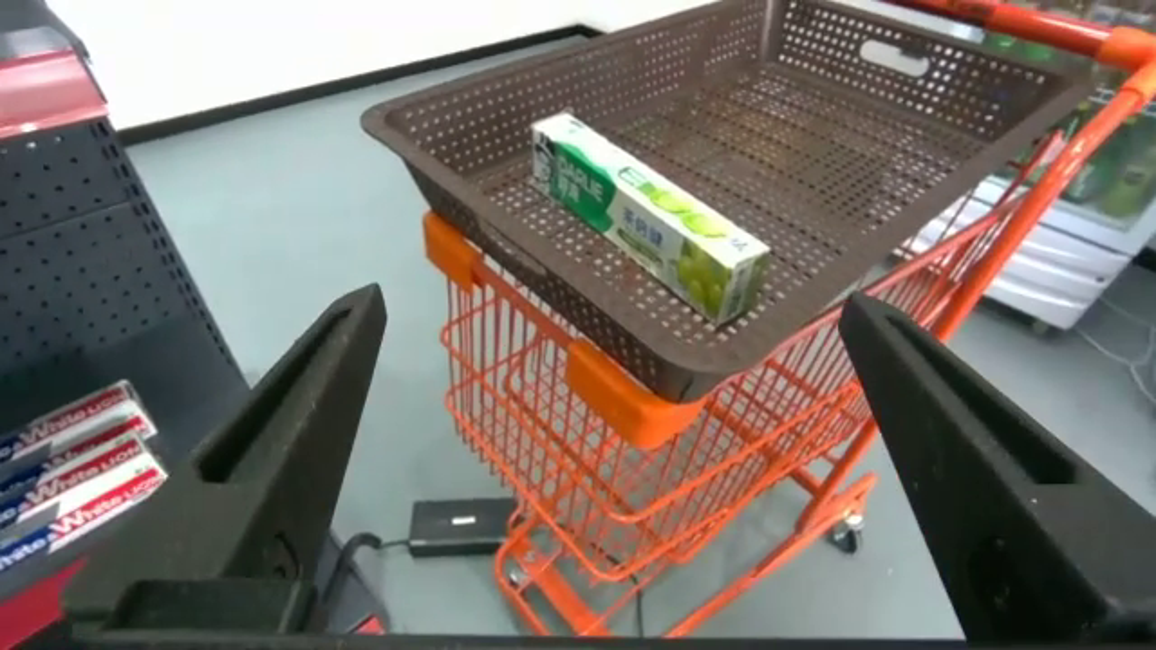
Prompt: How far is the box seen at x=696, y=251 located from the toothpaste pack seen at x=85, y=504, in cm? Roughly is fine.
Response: 61 centimeters

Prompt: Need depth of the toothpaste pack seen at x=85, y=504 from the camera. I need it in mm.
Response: 564 millimeters

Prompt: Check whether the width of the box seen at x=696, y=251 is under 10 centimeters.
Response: yes

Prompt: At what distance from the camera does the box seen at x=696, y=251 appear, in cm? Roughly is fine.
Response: 40 centimeters

